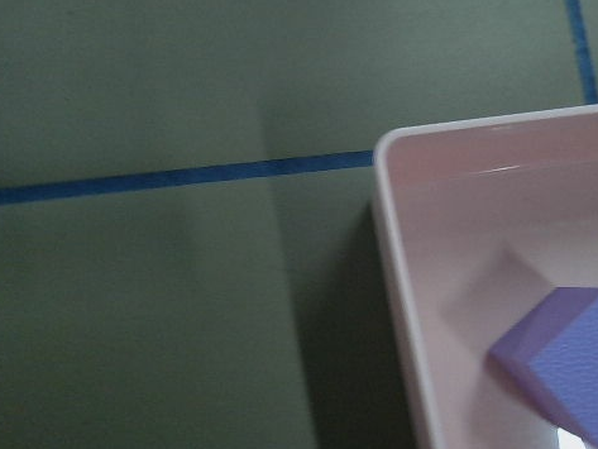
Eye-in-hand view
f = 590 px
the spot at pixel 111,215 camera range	0.364 meters
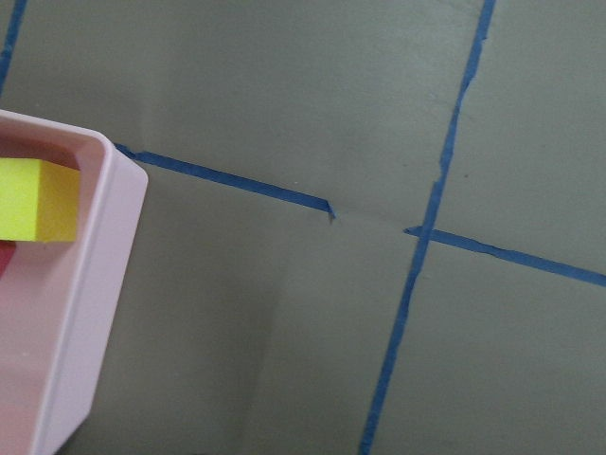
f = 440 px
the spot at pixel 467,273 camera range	0.383 meters
